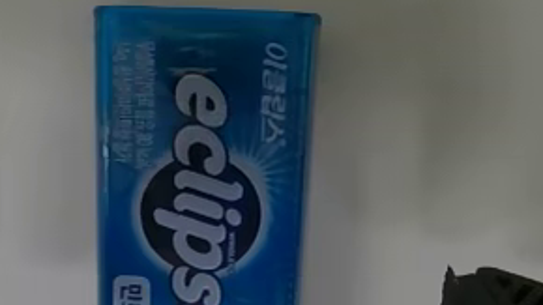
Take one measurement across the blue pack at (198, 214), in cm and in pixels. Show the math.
Real span ≈ 3.6 cm
Opposite edges: (99, 212), (302, 218)
Span in pixels = √((302 − 99)² + (218 − 212)²) = 203 px
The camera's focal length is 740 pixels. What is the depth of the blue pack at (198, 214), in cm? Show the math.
Depth = focal length × real span / span in pixels = 740 × 3.6 / 203 = 13.1 cm
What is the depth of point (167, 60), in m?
0.126
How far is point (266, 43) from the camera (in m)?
0.125
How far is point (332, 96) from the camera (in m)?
0.146
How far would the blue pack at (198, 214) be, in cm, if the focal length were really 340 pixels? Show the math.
Depth = focal length × real span / span in pixels = 340 × 3.6 / 203 = 6.0 cm
